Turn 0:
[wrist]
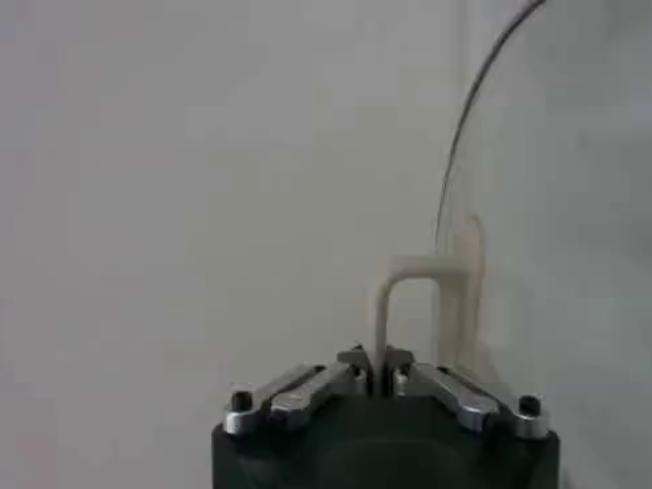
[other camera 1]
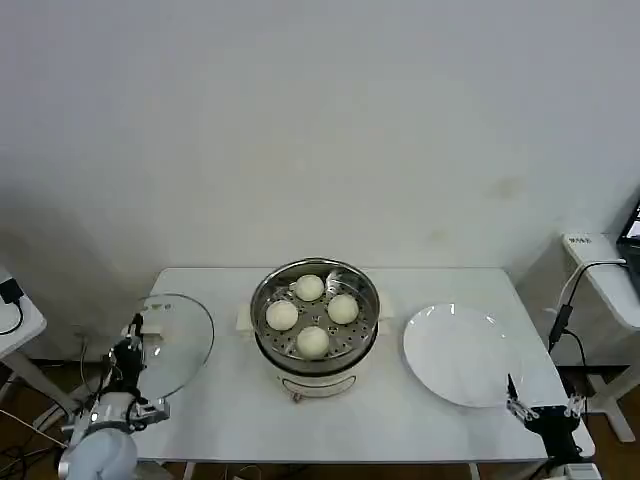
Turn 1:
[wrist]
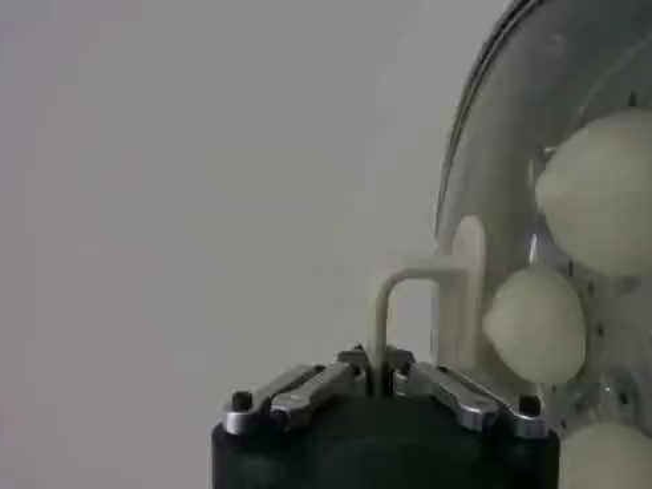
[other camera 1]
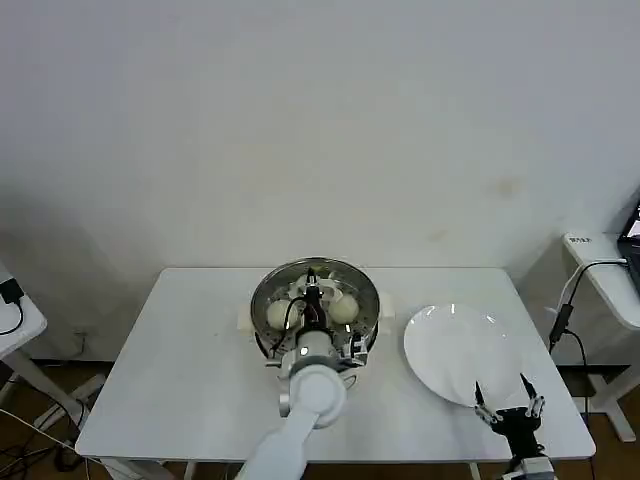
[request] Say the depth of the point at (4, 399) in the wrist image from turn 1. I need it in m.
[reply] 0.513
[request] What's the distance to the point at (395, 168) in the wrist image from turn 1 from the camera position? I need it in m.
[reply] 0.481
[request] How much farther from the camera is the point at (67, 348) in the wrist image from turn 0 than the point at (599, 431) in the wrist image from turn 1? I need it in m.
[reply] 0.311
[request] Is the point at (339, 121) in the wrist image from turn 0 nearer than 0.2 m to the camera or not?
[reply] no
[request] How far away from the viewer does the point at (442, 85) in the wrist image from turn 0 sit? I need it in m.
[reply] 0.469
